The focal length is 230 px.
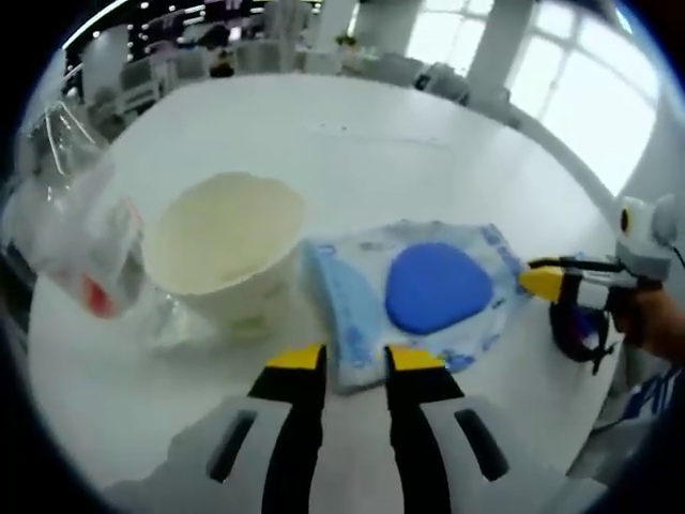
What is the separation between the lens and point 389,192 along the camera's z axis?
25.4cm

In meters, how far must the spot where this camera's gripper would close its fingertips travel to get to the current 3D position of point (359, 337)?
0.013

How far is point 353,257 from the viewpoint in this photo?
0.170 meters

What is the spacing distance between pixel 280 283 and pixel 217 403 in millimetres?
94

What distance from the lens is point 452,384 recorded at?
0.231 feet

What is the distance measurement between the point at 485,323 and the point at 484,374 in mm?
44

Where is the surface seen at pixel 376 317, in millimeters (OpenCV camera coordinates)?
(17, 43, 146)

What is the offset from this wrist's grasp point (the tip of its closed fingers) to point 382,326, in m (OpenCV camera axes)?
(0.024, -0.001, 0.020)

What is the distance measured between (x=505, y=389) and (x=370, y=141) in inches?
14.42

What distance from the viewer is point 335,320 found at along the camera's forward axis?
15.1 centimetres

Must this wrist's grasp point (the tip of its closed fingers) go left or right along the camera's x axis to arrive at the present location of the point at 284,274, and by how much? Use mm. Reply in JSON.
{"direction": "left", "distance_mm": 26}

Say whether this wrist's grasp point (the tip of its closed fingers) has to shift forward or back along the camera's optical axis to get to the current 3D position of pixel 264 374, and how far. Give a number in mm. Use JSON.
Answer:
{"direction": "back", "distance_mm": 45}

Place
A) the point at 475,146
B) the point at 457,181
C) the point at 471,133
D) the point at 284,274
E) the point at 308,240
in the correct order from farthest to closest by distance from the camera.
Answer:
the point at 471,133 → the point at 475,146 → the point at 457,181 → the point at 308,240 → the point at 284,274

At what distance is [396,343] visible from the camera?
0.459 feet

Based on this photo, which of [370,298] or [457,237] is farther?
[457,237]

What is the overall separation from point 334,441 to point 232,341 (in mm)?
91

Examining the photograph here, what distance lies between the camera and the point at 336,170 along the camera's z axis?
259 millimetres

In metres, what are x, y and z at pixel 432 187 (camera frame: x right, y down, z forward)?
(0.111, -0.086, 0.284)

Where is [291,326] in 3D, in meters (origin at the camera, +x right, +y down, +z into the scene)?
(-0.039, 0.049, 0.143)

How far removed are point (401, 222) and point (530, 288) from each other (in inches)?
5.66

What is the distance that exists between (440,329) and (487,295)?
0.065 m

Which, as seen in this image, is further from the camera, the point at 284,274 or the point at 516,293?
the point at 516,293

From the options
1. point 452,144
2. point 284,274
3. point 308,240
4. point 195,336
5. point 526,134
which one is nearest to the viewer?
point 284,274

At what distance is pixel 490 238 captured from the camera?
0.217 meters

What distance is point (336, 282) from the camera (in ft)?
0.500

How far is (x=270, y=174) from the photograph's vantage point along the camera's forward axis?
0.233 metres
